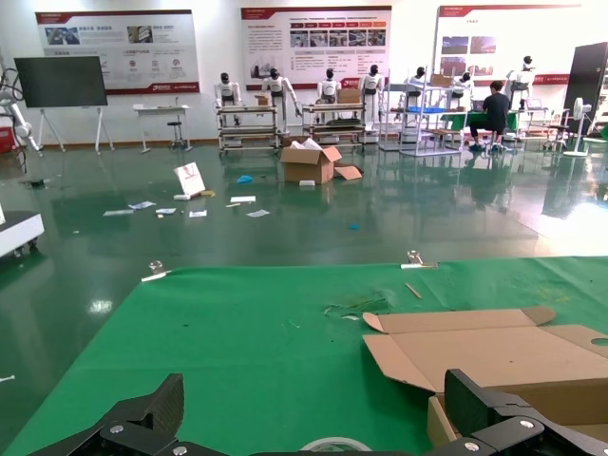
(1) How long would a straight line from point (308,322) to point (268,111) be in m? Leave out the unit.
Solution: 5.10
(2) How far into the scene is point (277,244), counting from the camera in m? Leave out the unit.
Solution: 2.70
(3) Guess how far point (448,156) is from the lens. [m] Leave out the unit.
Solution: 5.26
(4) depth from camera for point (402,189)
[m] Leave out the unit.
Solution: 3.92
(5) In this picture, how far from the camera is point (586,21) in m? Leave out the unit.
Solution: 5.33
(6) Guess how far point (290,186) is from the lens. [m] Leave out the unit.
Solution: 4.08
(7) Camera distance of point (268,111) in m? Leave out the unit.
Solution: 5.36
